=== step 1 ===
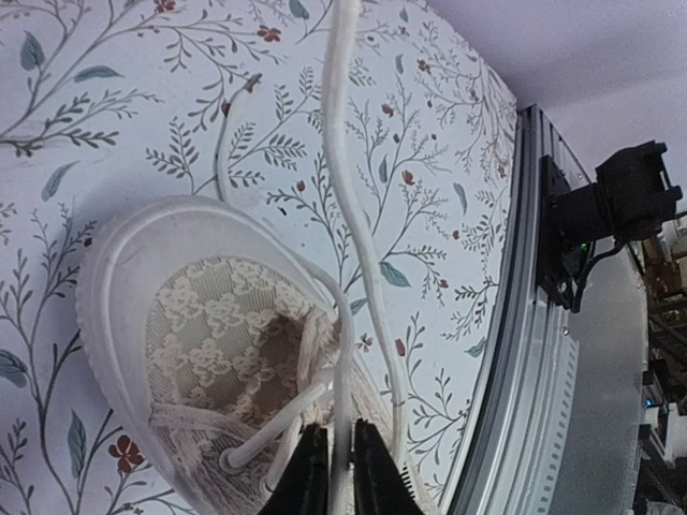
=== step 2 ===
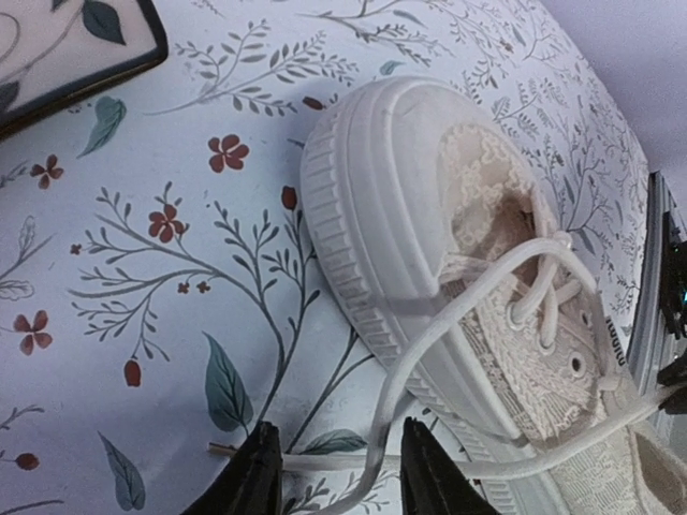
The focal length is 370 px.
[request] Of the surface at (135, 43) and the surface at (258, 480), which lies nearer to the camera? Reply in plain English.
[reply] Of the surface at (135, 43) and the surface at (258, 480), nearest the camera position is the surface at (258, 480).
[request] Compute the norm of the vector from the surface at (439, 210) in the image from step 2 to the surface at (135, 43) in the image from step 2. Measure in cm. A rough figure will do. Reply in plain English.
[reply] The actual distance between the surface at (439, 210) in the image from step 2 and the surface at (135, 43) in the image from step 2 is close to 12 cm.
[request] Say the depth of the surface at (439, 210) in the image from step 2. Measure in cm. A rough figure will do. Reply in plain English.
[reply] The camera is separated from the surface at (439, 210) in the image from step 2 by 10 cm.
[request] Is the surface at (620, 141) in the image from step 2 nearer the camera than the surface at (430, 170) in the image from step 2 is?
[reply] nope
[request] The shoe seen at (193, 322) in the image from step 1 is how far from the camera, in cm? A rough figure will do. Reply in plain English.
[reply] The shoe seen at (193, 322) in the image from step 1 is at a depth of 11 cm.
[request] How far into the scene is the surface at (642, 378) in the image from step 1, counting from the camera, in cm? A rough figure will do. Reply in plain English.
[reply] The surface at (642, 378) in the image from step 1 has a depth from the camera of 52 cm.
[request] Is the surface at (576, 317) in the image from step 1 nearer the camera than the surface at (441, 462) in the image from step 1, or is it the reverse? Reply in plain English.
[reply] Looking at the surface at (576, 317) in the image from step 1 and the surface at (441, 462) in the image from step 1, the camera sits closer to the surface at (441, 462) in the image from step 1.
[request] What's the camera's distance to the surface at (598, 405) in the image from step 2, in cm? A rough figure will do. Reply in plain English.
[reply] The distance between the lens and the surface at (598, 405) in the image from step 2 is 9 cm.
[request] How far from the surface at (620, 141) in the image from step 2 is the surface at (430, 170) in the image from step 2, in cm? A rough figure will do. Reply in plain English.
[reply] Taking depth into account, the surface at (430, 170) in the image from step 2 and the surface at (620, 141) in the image from step 2 are 44 cm apart.
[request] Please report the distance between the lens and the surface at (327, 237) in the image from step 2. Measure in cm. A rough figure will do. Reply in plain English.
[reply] The distance from the camera to the surface at (327, 237) in the image from step 2 is 12 cm.
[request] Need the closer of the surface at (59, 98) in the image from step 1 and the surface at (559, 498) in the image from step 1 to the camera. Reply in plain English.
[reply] Between the surface at (59, 98) in the image from step 1 and the surface at (559, 498) in the image from step 1, the lens is nearest to the surface at (59, 98) in the image from step 1.
